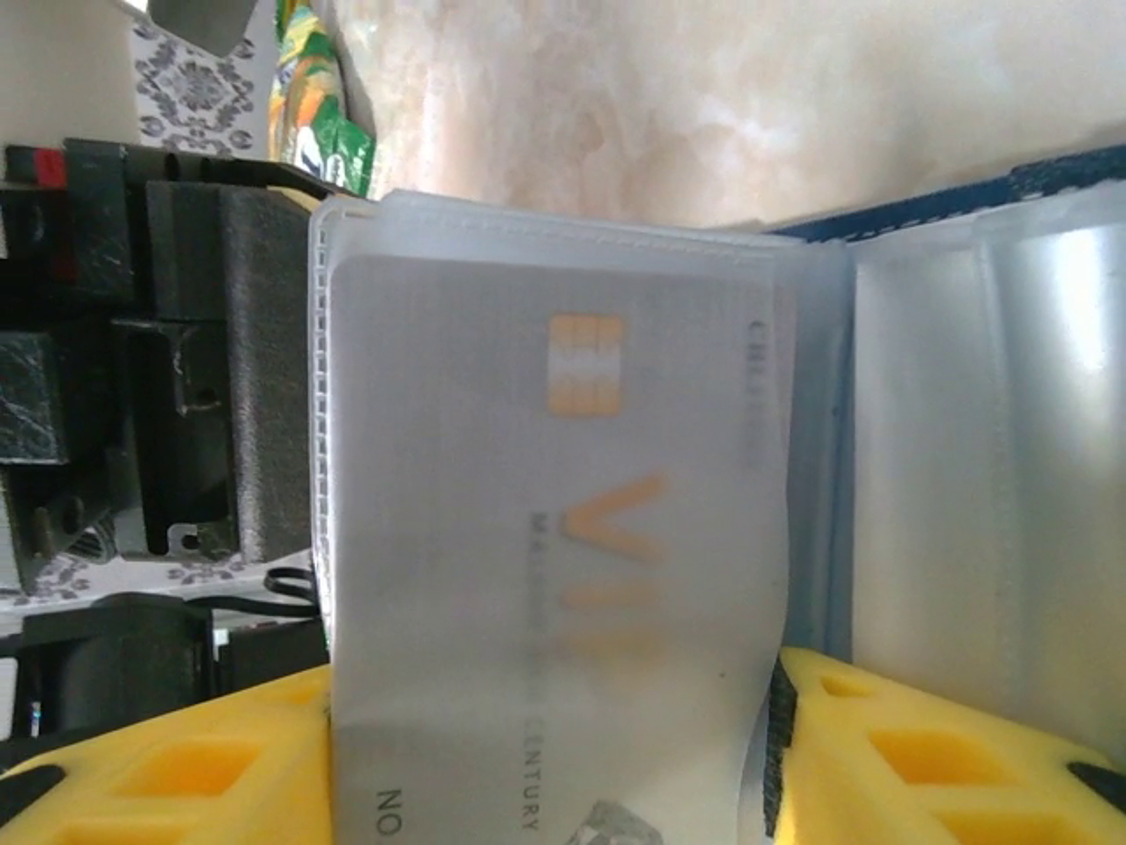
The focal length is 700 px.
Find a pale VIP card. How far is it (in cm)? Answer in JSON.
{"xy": [556, 479], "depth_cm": 7.4}
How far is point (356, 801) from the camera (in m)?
0.072
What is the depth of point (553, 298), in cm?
7.2
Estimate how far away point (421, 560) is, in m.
0.070
